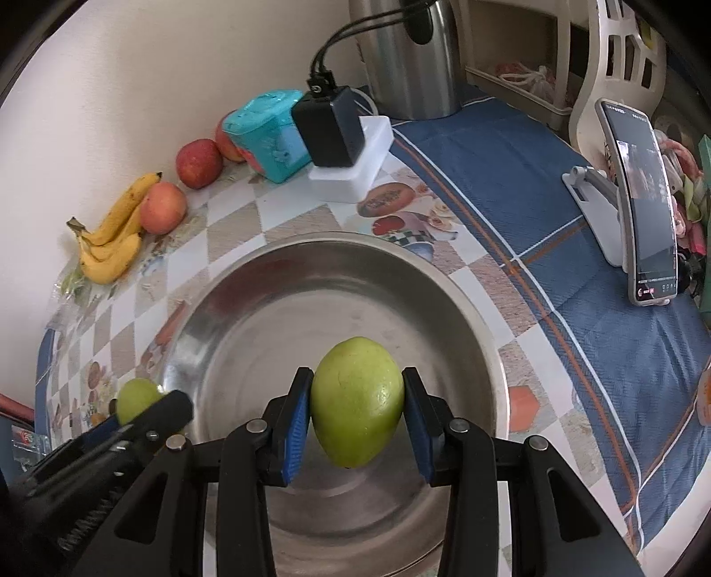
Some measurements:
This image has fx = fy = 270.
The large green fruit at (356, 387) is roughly 3.6 cm across.
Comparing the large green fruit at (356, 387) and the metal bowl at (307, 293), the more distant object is the metal bowl.
